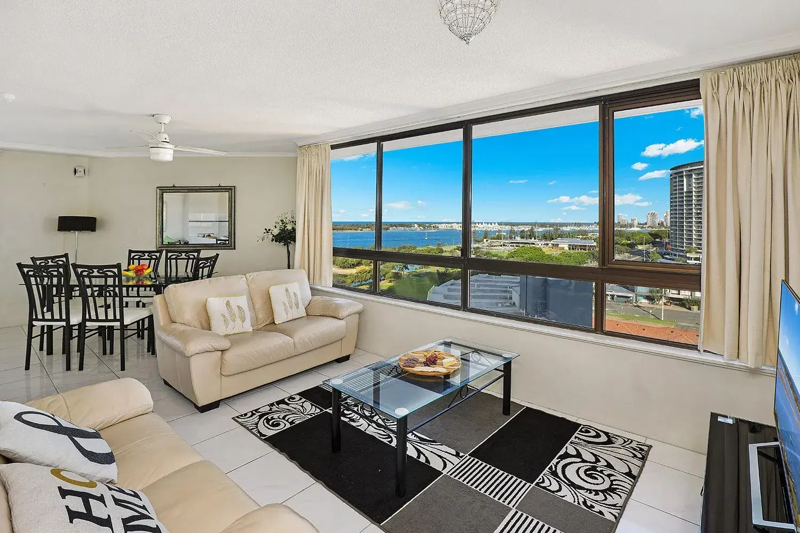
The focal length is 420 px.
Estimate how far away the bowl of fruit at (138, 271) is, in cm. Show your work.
Edges: (122, 272), (151, 268)
Real size: about 34.1 cm
Apparent size = sqrt((151 - 122)^2 + (272 - 268)^2) = 29 px
Distance from the camera = focal length * real size / apparent size = 420 * 34.1 / 29 = 493.9 cm
